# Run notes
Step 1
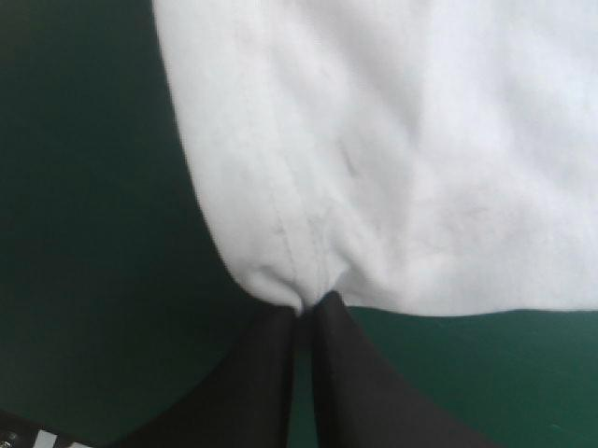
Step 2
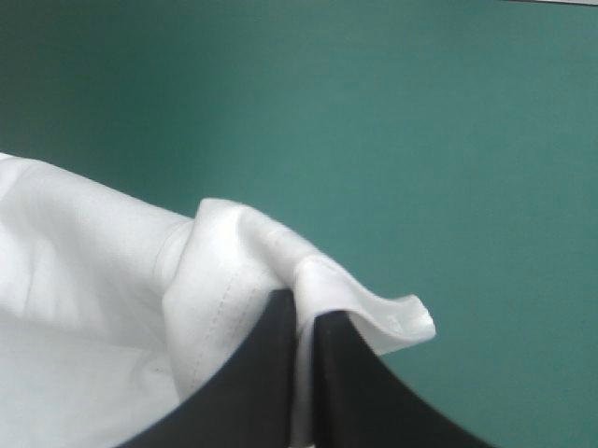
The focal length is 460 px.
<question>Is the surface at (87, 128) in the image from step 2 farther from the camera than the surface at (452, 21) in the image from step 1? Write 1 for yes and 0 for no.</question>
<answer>1</answer>
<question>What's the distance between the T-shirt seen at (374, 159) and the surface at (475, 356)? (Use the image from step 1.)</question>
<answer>~6.0 cm</answer>
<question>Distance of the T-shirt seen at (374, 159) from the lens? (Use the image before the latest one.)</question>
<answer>~9.8 cm</answer>
